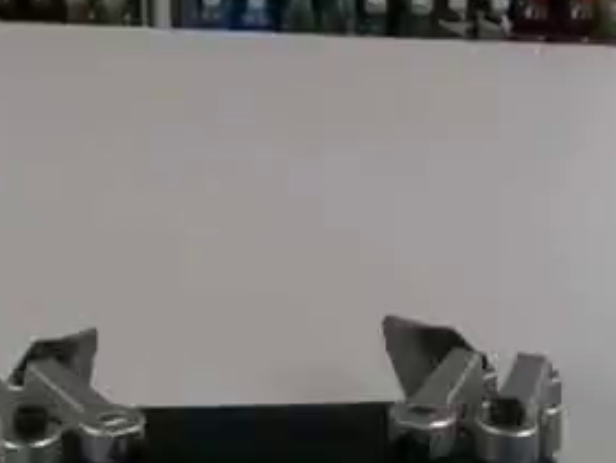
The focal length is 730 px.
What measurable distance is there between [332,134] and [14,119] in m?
0.215

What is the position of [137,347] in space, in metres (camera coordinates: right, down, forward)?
(-0.076, 0.051, 0.319)

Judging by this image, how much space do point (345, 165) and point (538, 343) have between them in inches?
6.47

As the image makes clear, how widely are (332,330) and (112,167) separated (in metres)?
0.180

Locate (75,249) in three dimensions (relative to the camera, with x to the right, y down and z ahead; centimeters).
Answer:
(-12.2, 0.9, 37.0)

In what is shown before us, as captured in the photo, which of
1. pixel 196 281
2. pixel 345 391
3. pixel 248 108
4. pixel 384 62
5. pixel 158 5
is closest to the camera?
pixel 345 391

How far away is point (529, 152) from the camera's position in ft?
1.584

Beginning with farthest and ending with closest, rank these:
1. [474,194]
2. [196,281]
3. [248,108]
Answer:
[248,108], [474,194], [196,281]

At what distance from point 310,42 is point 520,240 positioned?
280 mm

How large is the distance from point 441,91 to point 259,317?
0.279 metres

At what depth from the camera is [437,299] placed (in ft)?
1.189

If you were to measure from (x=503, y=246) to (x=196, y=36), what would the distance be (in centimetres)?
33.0

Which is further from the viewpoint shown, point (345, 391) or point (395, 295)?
point (395, 295)

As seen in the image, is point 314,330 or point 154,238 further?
point 154,238

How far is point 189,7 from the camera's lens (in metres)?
1.284

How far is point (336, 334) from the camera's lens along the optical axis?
33.7cm

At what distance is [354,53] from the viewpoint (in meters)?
0.595

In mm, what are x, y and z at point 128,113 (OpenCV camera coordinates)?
(-124, -81, 487)

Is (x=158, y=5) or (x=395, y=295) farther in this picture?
(x=158, y=5)

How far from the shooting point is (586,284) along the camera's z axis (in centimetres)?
38.2

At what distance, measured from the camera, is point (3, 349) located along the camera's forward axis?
310 mm

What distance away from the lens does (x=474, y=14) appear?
1346 millimetres

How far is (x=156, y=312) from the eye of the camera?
33.8cm
